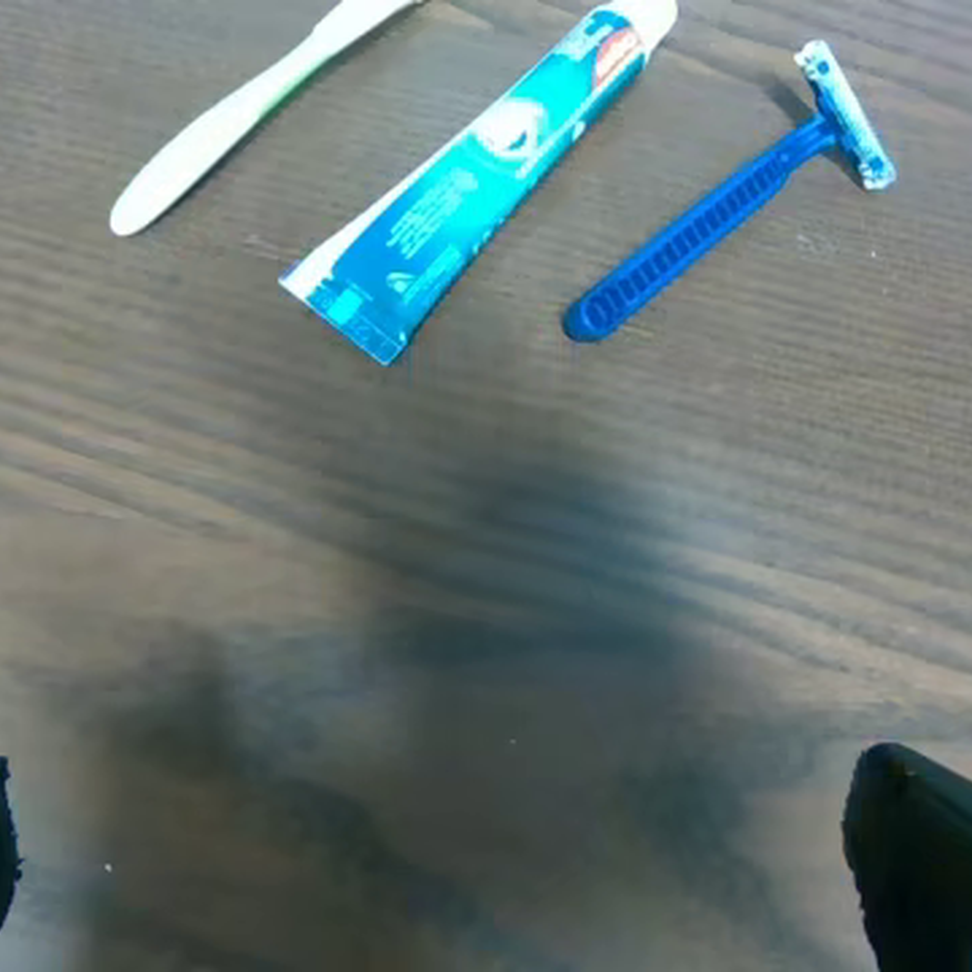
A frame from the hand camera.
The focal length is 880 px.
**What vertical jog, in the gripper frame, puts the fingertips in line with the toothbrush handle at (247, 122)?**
up by 5.7 cm

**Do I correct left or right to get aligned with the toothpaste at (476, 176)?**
right

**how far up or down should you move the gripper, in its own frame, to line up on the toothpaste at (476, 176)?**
up by 4.6 cm

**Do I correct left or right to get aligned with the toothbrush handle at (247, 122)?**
left

